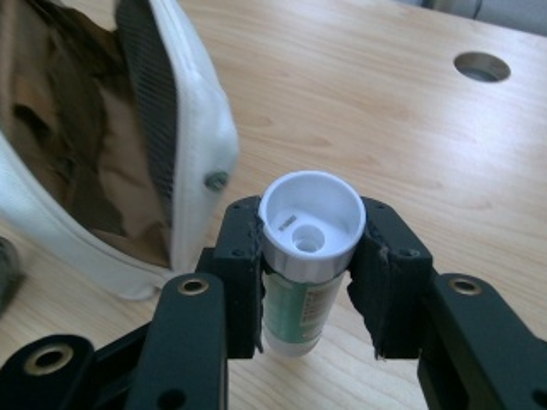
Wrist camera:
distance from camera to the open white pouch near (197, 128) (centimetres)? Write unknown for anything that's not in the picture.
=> 14.6 cm.
